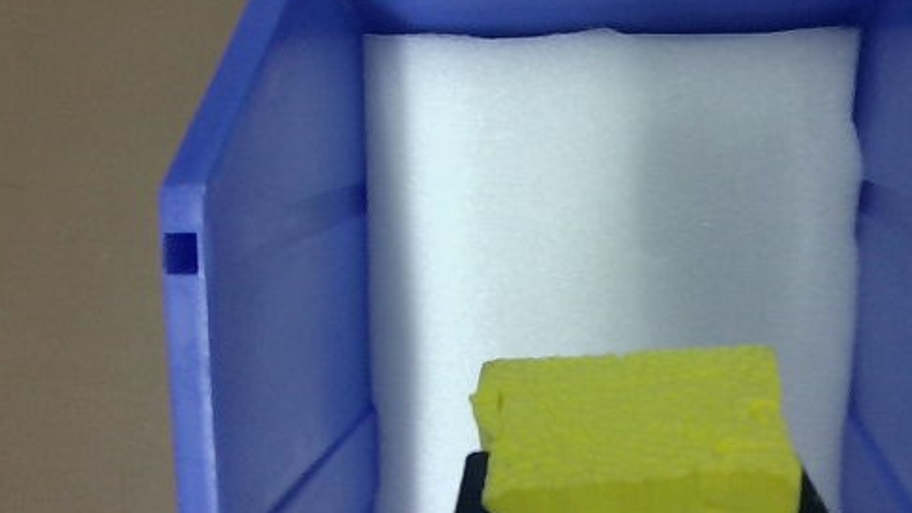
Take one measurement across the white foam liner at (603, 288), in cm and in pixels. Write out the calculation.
Real size: about 17.1 cm
Edge pixels: (372, 294), (856, 282)
Size in the image = sqrt((856 - 372)^2 + (294 - 282)^2) = 484 px
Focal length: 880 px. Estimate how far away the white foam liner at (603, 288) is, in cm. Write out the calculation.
Distance = focal length * real size / size in the image = 880 * 17.1 / 484 = 31.1 cm
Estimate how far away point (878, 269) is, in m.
0.275
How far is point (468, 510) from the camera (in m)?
0.130
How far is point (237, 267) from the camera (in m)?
0.228
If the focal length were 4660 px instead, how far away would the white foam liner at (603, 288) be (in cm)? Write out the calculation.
Distance = focal length * real size / size in the image = 4660 * 17.1 / 484 = 164.6 cm
